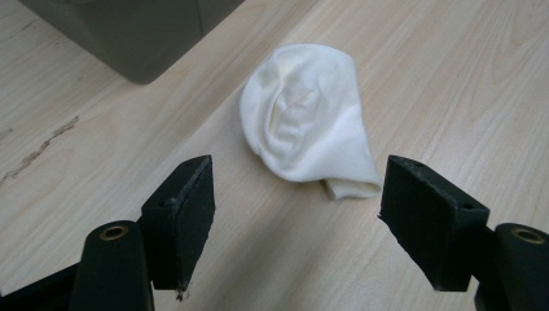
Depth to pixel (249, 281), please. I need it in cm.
Around 14.8 cm
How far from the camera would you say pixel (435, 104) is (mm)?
Around 191 mm
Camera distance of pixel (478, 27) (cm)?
Around 21.6 cm
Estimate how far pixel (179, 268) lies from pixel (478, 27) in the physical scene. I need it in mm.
Around 266 mm
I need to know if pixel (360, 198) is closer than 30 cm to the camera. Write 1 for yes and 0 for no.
1
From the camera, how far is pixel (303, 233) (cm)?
Around 15.8 cm
